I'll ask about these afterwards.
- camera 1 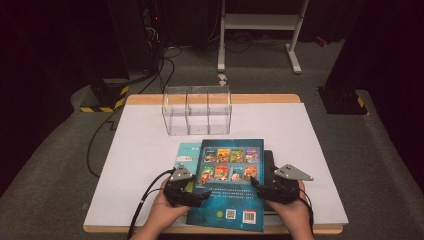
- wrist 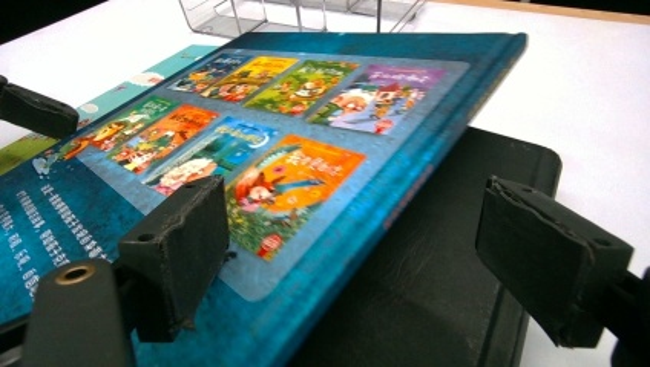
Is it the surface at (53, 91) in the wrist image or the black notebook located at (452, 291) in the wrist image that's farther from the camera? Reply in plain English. Between the black notebook located at (452, 291) in the wrist image and the surface at (53, 91) in the wrist image, the one that lies farther from the camera is the surface at (53, 91) in the wrist image.
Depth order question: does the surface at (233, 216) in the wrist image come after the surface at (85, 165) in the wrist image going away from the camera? no
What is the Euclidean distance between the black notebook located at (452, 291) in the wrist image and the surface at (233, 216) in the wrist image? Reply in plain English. The distance from the black notebook located at (452, 291) in the wrist image to the surface at (233, 216) in the wrist image is 85 mm.
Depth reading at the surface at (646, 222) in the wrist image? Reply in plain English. The camera's distance to the surface at (646, 222) in the wrist image comes out to 179 mm.
